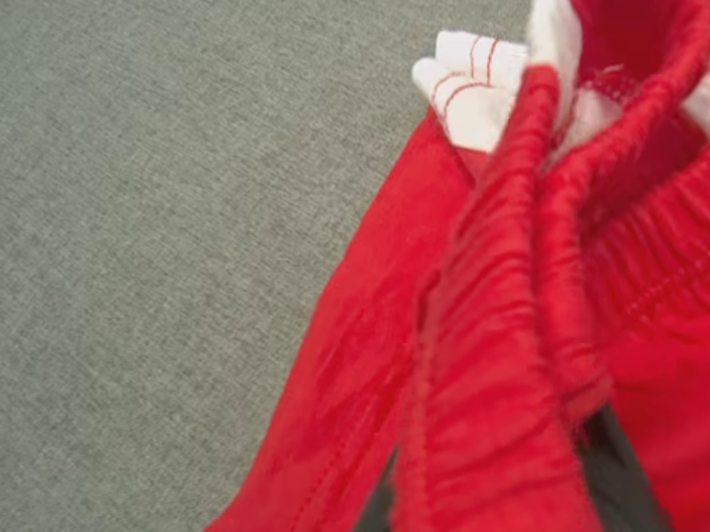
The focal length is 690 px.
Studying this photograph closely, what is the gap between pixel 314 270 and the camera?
0.571 feet

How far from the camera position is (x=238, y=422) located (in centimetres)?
16.5

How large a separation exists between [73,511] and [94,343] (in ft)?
0.14

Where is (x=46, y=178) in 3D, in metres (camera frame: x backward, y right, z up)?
(-0.227, -0.090, 0.026)

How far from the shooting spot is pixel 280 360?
0.549ft

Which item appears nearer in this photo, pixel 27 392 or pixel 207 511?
pixel 207 511

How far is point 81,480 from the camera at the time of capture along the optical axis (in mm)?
177

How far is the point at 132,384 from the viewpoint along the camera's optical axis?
182 mm

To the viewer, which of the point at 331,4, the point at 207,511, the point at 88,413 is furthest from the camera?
the point at 331,4

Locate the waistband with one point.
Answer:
[502, 479]

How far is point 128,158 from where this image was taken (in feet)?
0.71

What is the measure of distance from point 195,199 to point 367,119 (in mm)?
52

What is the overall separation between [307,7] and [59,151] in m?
0.09

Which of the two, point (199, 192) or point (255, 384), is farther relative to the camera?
point (199, 192)

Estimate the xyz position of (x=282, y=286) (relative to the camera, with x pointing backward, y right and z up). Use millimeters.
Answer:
(-176, -17, -5)

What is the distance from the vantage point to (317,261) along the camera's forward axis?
0.17m

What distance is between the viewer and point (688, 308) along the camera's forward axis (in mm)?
125

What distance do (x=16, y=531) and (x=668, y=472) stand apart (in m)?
0.16
